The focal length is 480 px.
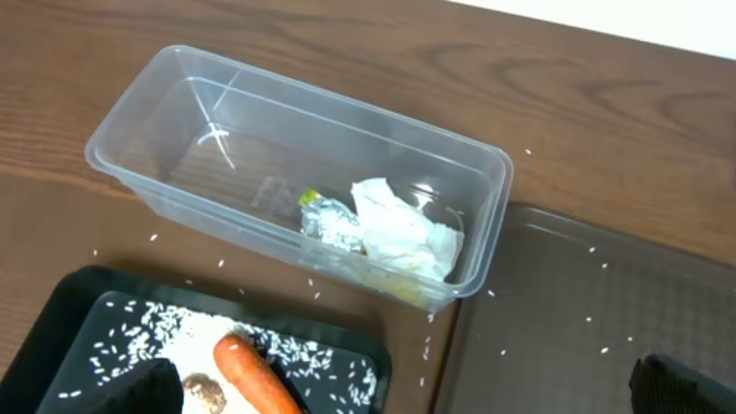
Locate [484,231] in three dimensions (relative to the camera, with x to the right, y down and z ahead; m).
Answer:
(0.093, 0.019, 0.374)

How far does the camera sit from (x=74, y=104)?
1.712 feet

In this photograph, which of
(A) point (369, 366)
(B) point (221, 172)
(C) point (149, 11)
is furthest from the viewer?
(C) point (149, 11)

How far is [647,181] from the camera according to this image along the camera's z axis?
0.492 metres

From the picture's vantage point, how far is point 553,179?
0.490 metres

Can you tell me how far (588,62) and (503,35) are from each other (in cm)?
11.0

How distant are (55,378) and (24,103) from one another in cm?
29.3

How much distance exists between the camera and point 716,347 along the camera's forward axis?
1.339ft

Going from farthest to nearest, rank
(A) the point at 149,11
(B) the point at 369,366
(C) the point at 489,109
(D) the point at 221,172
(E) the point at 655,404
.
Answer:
(A) the point at 149,11, (C) the point at 489,109, (D) the point at 221,172, (B) the point at 369,366, (E) the point at 655,404

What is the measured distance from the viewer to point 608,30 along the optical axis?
58.5cm

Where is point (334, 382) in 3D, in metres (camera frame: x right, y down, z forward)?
(-0.027, 0.145, 0.396)

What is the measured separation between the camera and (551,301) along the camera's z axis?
42.8 centimetres

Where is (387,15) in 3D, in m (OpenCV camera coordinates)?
(0.025, -0.237, 0.591)

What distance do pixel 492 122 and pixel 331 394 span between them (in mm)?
326

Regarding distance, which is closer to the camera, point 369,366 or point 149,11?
point 369,366

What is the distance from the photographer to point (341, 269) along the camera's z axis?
0.393 metres

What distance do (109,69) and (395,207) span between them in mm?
359

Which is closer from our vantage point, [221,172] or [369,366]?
[369,366]

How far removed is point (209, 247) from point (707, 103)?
1.919ft

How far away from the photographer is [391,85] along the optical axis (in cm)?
54.1

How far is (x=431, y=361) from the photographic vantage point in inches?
15.93

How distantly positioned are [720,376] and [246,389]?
1.344ft
